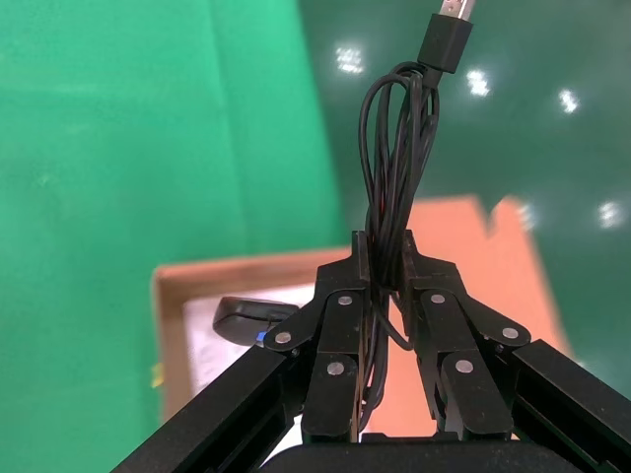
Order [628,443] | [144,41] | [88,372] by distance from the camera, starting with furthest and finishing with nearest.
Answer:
[144,41]
[88,372]
[628,443]

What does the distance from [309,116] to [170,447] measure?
0.48 metres

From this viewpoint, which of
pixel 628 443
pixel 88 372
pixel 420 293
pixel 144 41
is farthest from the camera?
pixel 144 41

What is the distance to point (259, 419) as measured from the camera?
9.0 centimetres

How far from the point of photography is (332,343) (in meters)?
0.10

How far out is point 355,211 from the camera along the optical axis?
494 mm

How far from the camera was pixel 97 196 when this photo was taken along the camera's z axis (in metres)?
0.39

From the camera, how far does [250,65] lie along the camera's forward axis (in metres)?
0.51

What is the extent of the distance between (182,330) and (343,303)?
0.29 m

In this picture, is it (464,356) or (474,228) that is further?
(474,228)

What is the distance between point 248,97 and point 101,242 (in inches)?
8.77

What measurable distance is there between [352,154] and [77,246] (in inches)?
12.07

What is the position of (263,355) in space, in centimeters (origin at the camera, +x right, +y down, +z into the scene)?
(-1.1, 2.6, 9.6)

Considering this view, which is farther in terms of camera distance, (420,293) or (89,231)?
(89,231)

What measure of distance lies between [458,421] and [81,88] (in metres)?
0.45

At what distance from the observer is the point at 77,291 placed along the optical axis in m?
0.35

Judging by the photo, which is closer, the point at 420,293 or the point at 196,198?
the point at 420,293

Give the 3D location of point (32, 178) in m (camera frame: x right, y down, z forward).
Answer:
(-0.229, -0.047, 0.370)

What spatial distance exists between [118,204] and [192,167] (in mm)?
78

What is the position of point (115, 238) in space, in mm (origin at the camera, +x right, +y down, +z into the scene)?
(-168, 2, 380)

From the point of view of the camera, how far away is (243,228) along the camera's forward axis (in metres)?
0.43

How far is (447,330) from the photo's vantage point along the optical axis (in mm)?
99

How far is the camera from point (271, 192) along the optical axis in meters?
0.46
